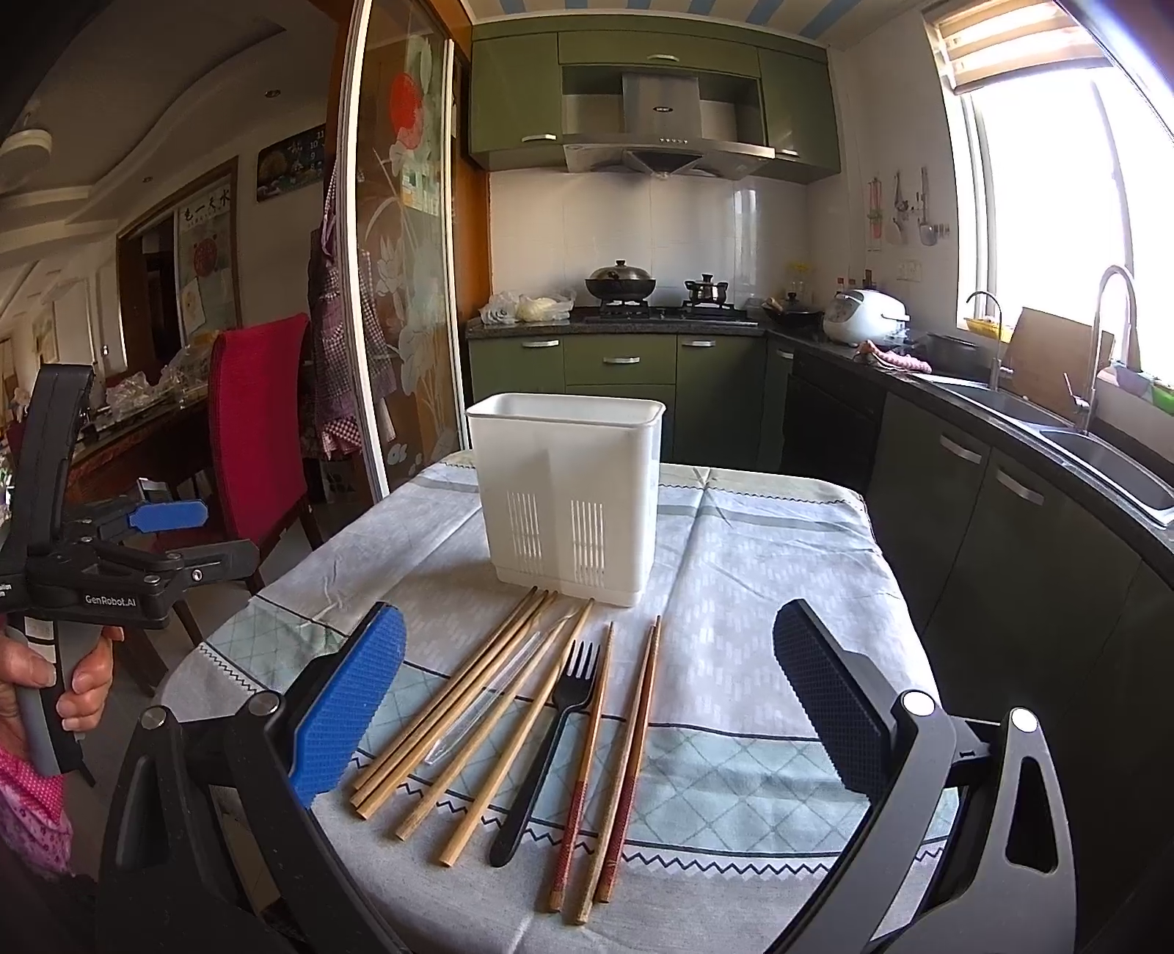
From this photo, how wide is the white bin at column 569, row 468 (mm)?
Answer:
Roughly 140 millimeters
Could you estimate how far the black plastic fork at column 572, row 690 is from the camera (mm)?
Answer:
Roughly 282 millimeters
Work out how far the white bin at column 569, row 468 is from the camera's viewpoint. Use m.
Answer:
Roughly 0.319 meters
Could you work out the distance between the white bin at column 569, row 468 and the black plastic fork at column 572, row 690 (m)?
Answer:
Roughly 0.154 meters
